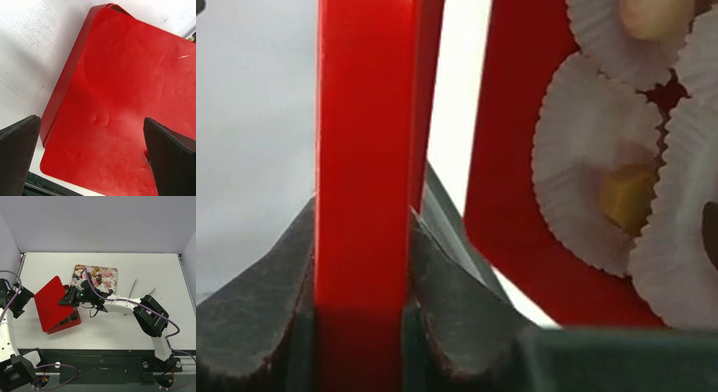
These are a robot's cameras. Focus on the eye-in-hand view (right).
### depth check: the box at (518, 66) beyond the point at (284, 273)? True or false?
True.

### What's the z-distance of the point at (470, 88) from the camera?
About 42 cm.

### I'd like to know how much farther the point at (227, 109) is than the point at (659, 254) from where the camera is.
About 27 cm.

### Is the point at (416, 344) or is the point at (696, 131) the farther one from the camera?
The point at (696, 131).

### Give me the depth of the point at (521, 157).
About 33 cm.

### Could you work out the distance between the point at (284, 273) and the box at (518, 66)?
About 23 cm.

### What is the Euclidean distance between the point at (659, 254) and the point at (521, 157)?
About 7 cm.

